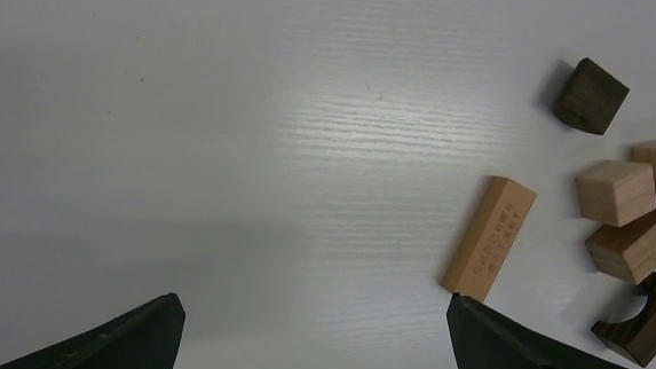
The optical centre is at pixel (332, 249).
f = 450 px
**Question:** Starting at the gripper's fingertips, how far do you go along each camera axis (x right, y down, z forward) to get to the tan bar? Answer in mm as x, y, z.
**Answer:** [99, -26, 114]

